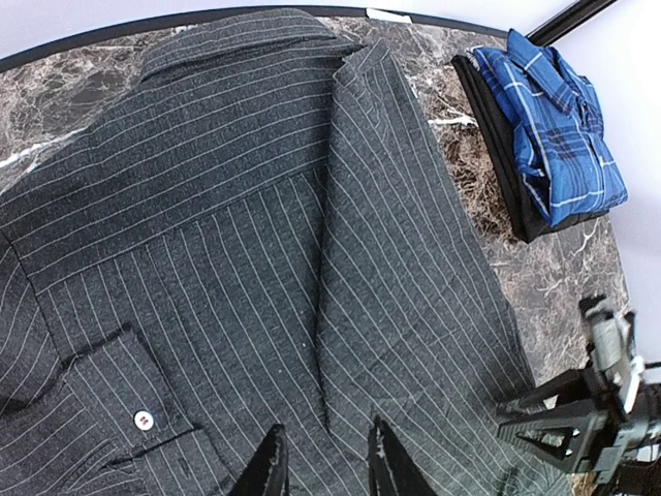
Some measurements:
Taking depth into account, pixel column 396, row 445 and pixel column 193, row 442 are 15.9 centimetres apart.
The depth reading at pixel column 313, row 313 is 23.2 centimetres.
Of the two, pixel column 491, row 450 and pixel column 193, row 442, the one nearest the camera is pixel column 193, row 442.
